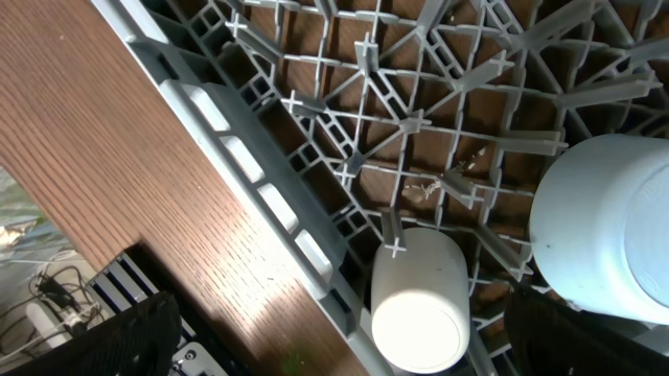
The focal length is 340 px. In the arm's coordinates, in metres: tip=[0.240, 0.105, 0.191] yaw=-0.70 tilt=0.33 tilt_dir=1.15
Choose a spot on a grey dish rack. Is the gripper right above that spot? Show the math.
Grey dish rack: at (182, 40)
Going straight down, the gripper lands at: (357, 196)
Offset right in the image ≈ -0.136 m
Offset up in the image ≈ 0.122 m
Image right, in the arm's axes = (cos(yaw), sin(yaw)) = (cos(-0.70), sin(-0.70)) = (0.765, -0.644)
Image up, in the arm's axes = (-sin(yaw), cos(yaw)) = (0.644, 0.765)
Move = offset right × image right + offset up × image up = -0.136 × (0.765, -0.644) + 0.122 × (0.644, 0.765) = (-0.025, 0.181) m
New position = tip + move = (0.240, 0.105) + (-0.025, 0.181) = (0.215, 0.286) m
Distance to move = √((-0.025)² + 0.181²) = 0.183 m
Lined up (within 0.02 m)? 0.183 ≥ 0.02, so no
